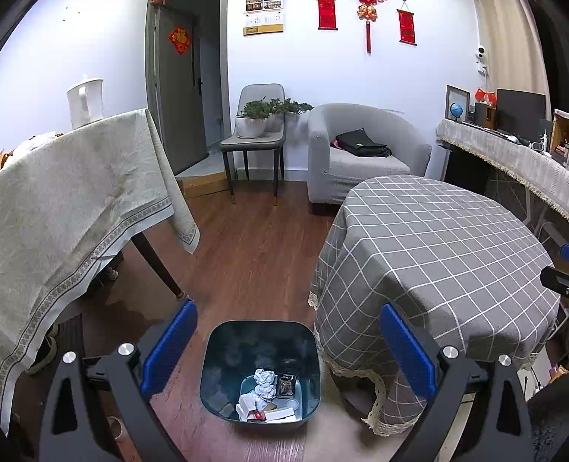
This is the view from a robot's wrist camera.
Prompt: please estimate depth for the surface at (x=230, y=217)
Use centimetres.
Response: 140.5 centimetres from the camera.

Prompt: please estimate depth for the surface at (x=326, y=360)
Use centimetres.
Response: 37.8 centimetres from the camera.

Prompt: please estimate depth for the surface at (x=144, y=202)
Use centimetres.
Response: 46.5 centimetres from the camera.

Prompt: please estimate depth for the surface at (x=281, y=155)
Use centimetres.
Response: 171.2 centimetres from the camera.

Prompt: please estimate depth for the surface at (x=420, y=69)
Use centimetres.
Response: 120.6 centimetres from the camera.

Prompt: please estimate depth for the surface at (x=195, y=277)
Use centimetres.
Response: 96.6 centimetres from the camera.

